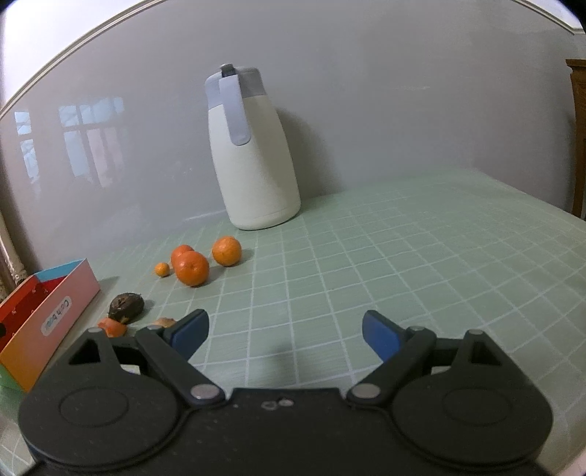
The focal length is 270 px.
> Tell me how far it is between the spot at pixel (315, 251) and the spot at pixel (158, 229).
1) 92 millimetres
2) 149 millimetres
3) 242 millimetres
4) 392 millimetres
4
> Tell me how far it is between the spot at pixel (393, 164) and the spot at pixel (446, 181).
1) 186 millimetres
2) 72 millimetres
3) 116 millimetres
3
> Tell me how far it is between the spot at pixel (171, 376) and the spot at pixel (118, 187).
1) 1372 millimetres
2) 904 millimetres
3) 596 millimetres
3
